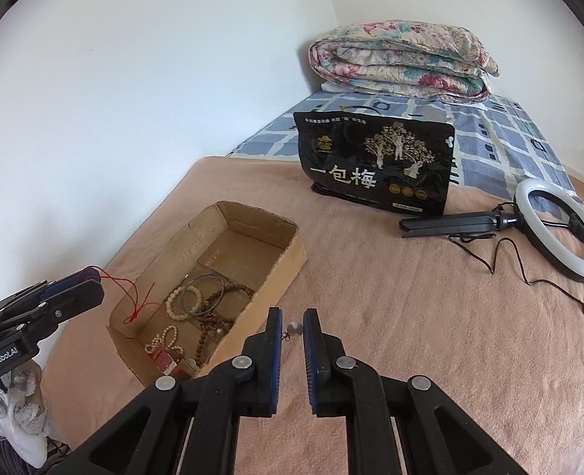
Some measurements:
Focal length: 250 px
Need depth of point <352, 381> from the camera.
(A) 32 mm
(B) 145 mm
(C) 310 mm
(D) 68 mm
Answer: D
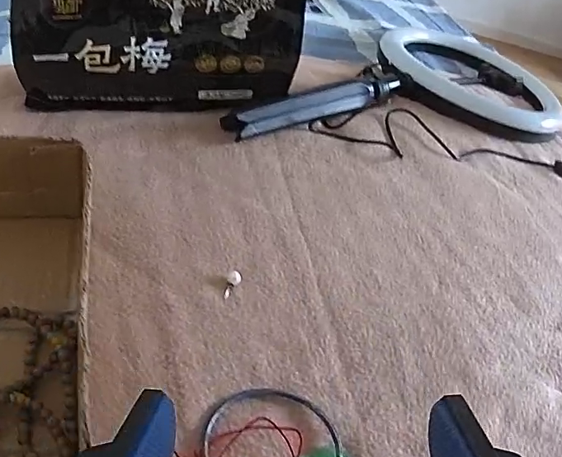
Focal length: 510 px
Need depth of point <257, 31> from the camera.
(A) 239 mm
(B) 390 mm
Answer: B
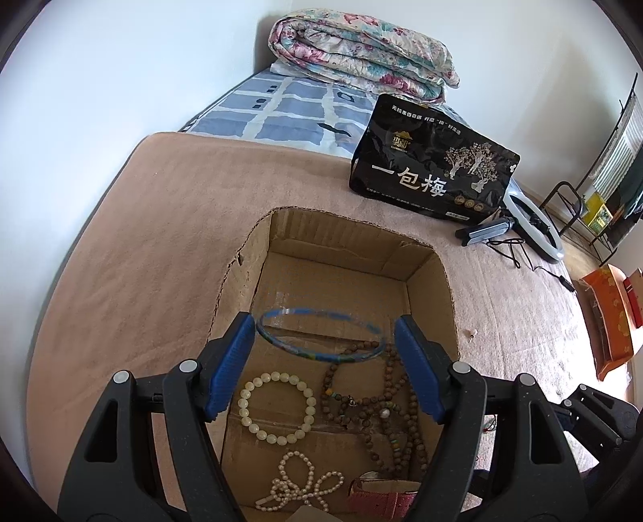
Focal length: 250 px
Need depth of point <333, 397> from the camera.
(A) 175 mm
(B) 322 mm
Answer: A
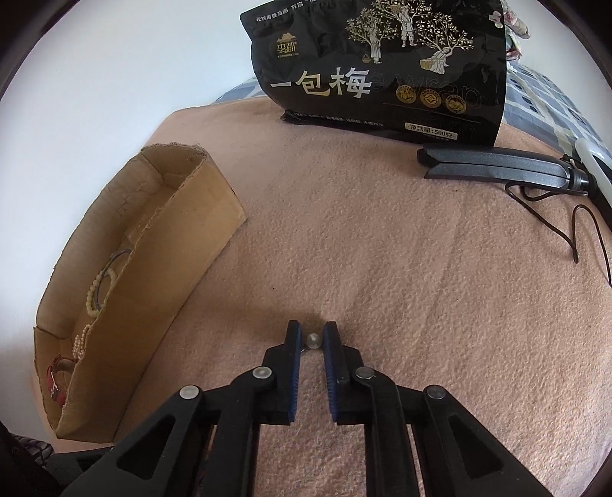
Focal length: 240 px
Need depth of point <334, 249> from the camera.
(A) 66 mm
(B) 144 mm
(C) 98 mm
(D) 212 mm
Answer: B
